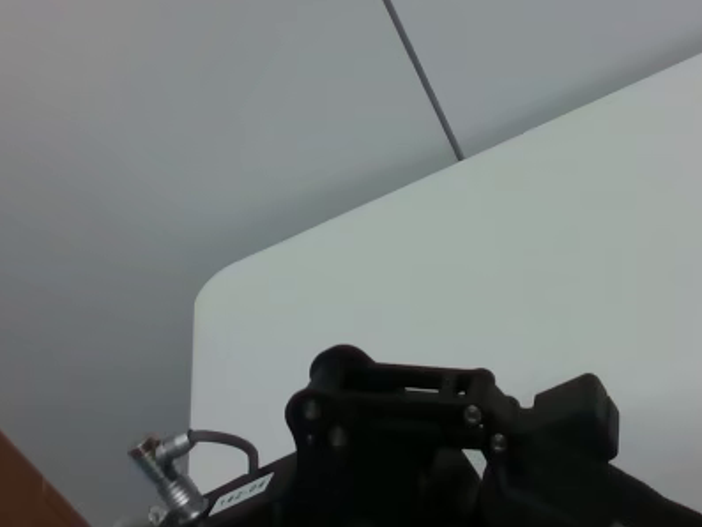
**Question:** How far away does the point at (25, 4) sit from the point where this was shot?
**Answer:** 0.612 metres

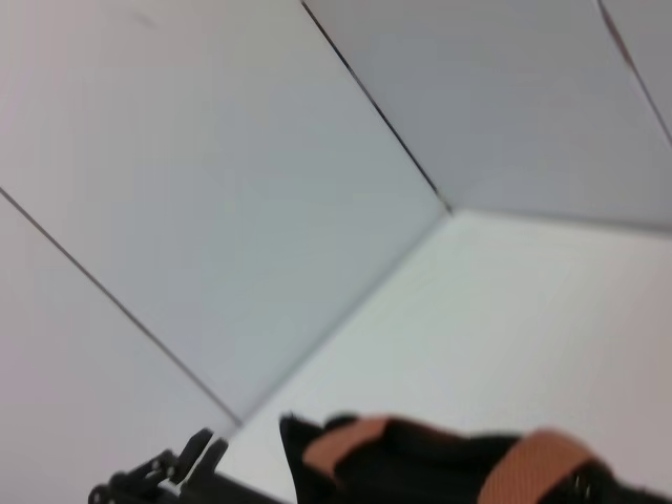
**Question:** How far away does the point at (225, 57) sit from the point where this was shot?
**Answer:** 0.751 metres

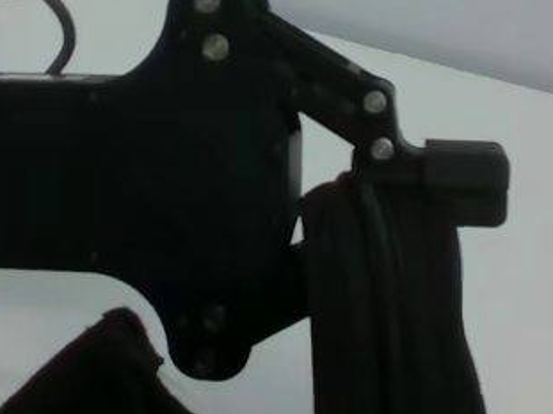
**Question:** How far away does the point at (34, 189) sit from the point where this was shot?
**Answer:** 0.207 metres

